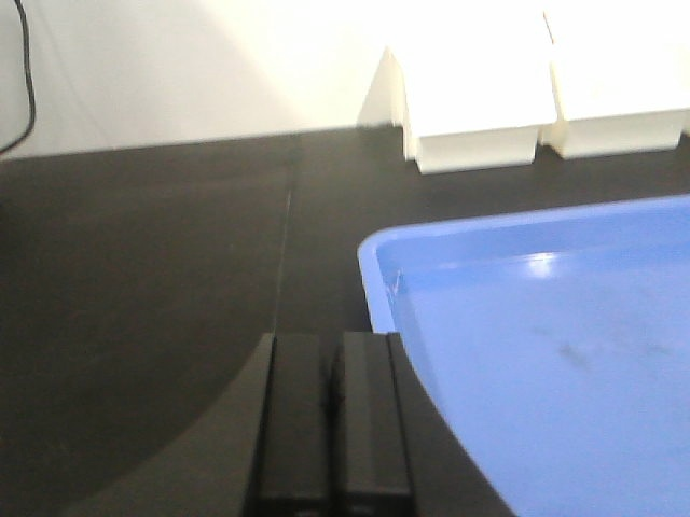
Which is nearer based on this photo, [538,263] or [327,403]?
[327,403]

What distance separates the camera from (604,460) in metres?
0.282

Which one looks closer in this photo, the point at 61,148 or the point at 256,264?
the point at 256,264

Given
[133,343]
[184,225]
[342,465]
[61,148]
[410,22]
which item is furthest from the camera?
[61,148]

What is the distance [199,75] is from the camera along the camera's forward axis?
76.4 centimetres

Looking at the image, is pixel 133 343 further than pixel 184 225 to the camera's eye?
No

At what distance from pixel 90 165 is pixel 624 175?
26.71 inches

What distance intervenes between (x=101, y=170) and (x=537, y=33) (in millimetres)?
626

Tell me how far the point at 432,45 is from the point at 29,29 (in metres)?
0.539

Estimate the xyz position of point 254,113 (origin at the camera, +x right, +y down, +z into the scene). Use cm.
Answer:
(-11.7, -18.4, 79.4)

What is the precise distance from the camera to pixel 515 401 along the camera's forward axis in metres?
0.320

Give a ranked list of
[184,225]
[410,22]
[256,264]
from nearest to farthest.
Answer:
[256,264] → [184,225] → [410,22]

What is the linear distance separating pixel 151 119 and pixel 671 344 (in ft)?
2.307

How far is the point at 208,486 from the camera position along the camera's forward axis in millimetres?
65

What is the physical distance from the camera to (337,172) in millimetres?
650

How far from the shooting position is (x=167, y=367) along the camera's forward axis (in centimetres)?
37.5

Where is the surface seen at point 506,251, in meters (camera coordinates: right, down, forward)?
(0.140, 0.012, 0.432)

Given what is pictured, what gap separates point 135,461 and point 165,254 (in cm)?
24.4

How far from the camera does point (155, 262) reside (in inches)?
19.91

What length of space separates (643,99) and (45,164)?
777 millimetres

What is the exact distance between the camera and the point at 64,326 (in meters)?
0.427

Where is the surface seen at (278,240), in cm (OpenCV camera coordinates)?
(-5.3, 0.4, 51.8)

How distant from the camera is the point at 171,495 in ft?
0.205
